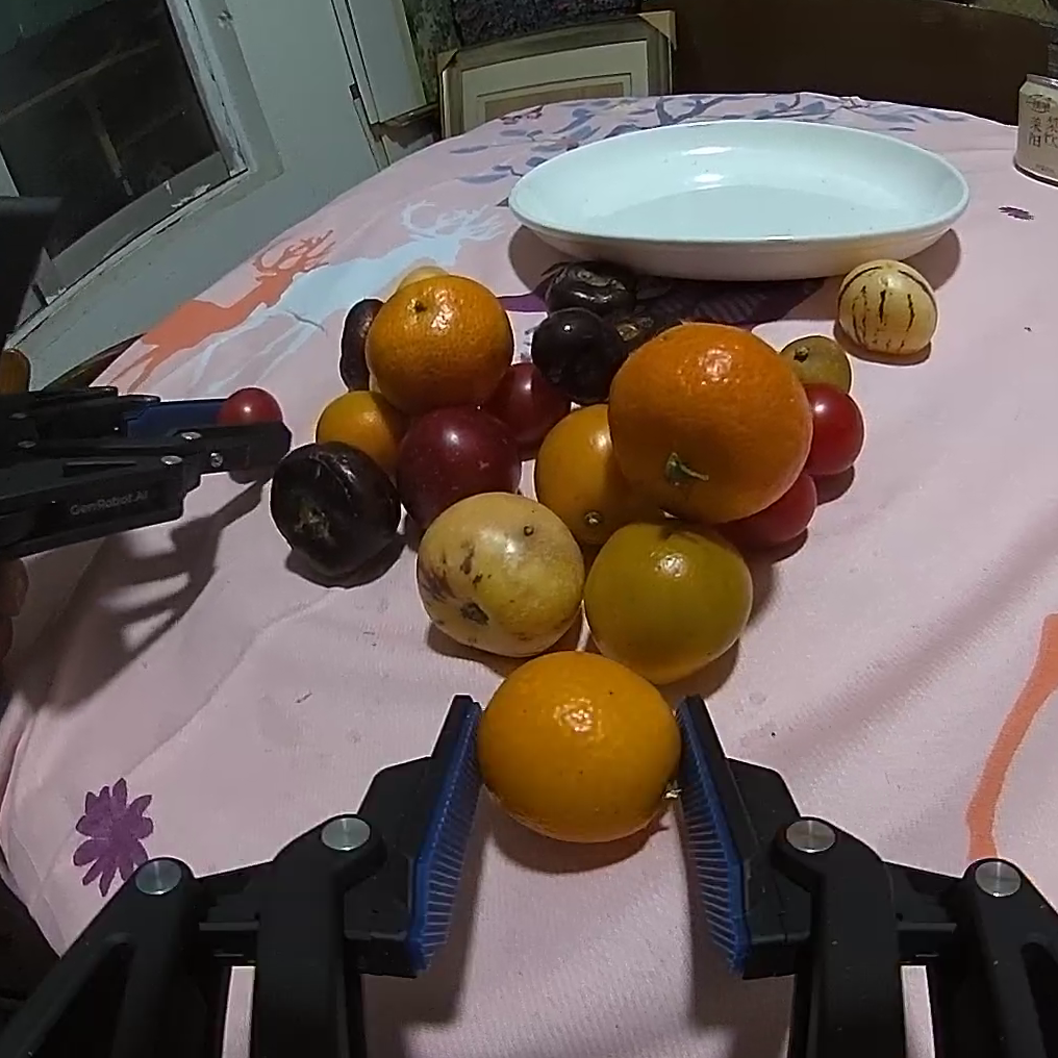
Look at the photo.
Relative to the photo, should the small orange at 580,747 be pushed down or up so it arrives at the yellow fruit at 502,588?
Answer:
up
Is the gripper opening of 0.02 metres too narrow to fit around the small orange at 580,747? Yes or no?
Answer:
yes
